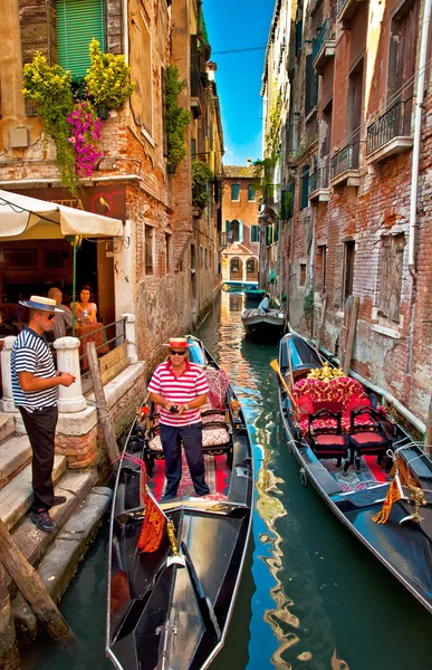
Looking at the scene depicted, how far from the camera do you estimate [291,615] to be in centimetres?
322

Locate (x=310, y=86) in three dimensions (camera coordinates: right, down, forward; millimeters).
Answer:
(2280, -5969, 11203)

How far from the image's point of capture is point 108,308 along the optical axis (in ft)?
25.2

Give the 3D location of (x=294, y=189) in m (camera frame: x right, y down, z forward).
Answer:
(2.31, -4.30, 13.76)

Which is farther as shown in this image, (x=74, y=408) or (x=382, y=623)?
(x=74, y=408)

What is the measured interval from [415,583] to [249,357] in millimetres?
9457

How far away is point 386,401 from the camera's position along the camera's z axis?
19.2ft

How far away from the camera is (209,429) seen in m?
4.78

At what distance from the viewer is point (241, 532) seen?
3.14m

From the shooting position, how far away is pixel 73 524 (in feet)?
11.9

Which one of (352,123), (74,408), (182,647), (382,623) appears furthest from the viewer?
(352,123)

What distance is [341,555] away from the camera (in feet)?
12.5

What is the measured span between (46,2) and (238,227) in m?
33.6

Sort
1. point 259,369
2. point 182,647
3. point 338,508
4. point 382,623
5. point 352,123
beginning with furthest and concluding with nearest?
point 259,369 > point 352,123 > point 338,508 > point 382,623 > point 182,647

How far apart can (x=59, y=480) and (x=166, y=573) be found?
70.0 inches

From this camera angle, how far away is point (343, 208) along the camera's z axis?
831 cm

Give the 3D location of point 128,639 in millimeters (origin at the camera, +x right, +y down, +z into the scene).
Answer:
(-427, 1491, 2285)

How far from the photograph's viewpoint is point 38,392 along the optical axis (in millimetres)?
3115

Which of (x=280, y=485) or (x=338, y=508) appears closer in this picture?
(x=338, y=508)

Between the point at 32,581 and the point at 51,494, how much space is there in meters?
0.90

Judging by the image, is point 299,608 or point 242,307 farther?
point 242,307

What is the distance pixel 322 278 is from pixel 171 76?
513cm

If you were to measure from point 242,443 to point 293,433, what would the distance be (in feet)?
2.36
